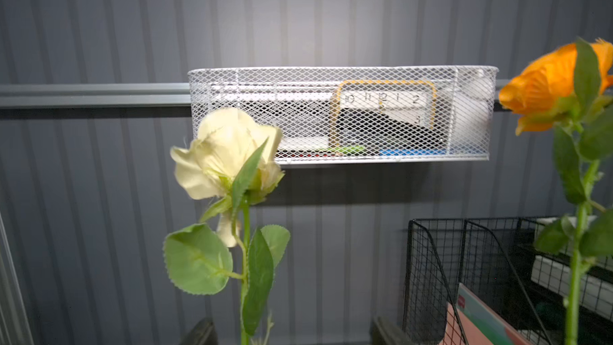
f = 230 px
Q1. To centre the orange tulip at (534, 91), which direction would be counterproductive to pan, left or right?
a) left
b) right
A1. a) left

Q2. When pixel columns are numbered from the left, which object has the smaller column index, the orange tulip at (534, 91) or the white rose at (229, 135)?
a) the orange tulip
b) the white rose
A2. b) the white rose

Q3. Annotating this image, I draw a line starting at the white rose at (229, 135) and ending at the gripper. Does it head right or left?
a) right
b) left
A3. a) right

